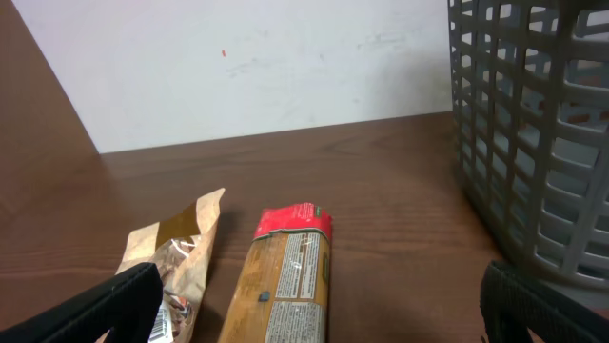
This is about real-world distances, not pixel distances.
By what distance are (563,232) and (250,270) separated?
0.830 ft

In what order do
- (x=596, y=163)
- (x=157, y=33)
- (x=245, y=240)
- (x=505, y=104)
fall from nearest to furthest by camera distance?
(x=596, y=163)
(x=505, y=104)
(x=245, y=240)
(x=157, y=33)

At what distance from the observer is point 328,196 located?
1.394 feet

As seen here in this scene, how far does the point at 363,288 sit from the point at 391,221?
0.323 ft

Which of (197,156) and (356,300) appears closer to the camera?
(356,300)

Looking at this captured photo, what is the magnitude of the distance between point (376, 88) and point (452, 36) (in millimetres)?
279

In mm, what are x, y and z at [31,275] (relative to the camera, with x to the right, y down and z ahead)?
(-343, 129, 381)

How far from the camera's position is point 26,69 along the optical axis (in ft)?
1.83

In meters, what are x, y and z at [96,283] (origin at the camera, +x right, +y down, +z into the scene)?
(-0.242, 0.128, 0.351)

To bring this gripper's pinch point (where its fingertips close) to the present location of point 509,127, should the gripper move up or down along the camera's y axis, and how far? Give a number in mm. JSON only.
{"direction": "up", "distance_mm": 67}

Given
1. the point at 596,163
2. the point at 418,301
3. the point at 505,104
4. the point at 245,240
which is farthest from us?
the point at 245,240

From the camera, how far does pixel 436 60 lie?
55.2 cm

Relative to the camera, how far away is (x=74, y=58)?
59.5 cm

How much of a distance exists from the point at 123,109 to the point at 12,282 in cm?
38.1

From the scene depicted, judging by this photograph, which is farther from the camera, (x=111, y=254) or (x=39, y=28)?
(x=39, y=28)

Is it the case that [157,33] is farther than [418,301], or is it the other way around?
[157,33]

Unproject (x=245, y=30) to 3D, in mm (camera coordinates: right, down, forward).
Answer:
(-111, -252, 548)

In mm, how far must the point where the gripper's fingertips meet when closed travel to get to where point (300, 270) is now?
191

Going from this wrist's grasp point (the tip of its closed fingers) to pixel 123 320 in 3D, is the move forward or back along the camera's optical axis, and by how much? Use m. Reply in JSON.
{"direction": "back", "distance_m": 0.020}

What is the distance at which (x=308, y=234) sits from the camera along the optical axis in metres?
0.32

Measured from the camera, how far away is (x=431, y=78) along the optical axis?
57.0 centimetres

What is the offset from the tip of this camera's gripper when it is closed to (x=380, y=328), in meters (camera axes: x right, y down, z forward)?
(0.061, 0.096, 0.160)

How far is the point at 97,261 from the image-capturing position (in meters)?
0.38

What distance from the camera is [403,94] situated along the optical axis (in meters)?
0.59

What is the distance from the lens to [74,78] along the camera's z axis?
24.27 inches

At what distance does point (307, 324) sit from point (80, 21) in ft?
2.15

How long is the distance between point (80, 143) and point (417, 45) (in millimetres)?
714
